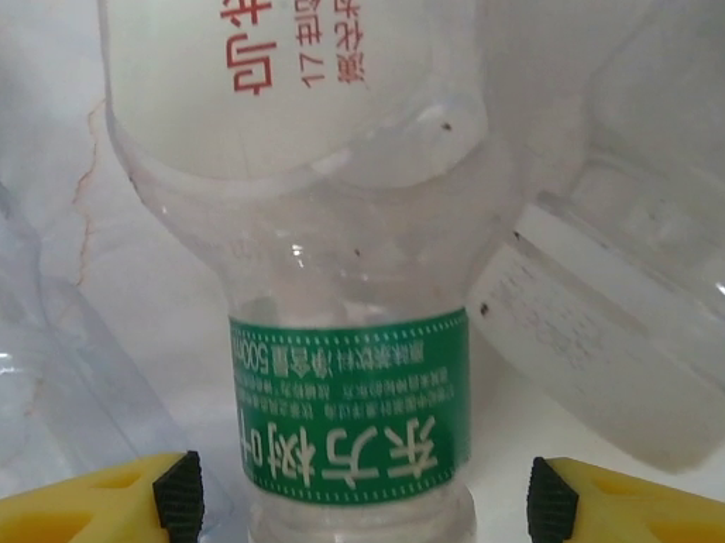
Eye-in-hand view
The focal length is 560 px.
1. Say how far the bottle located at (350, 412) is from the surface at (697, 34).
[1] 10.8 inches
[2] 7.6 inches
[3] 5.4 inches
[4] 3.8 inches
[4] 3.8 inches
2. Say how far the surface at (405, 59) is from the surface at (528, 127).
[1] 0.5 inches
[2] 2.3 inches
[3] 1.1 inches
[2] 2.3 inches
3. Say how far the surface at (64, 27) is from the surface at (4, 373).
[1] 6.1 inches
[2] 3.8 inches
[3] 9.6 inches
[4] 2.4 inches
[2] 3.8 inches
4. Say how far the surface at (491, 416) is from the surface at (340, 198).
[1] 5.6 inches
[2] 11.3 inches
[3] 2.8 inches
[3] 2.8 inches
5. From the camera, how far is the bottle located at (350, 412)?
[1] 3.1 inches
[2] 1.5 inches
[1] 3.1 inches
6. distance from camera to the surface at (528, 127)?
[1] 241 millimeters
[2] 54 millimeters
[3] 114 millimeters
[3] 114 millimeters
